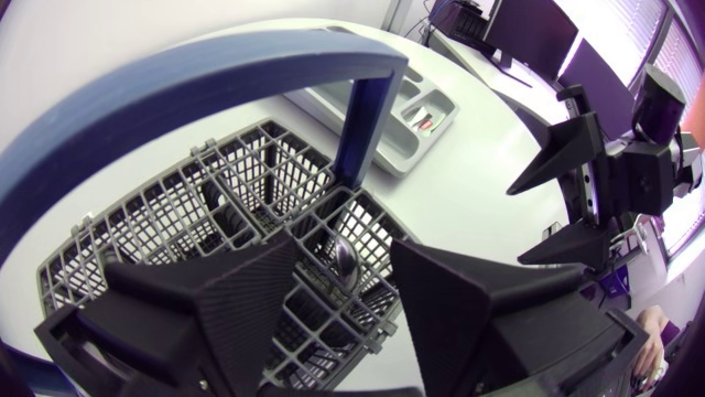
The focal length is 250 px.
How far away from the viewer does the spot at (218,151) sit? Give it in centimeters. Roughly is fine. ~15 cm.
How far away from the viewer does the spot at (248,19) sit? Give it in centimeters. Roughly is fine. ~59 cm.
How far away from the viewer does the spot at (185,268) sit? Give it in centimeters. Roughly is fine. ~5 cm.
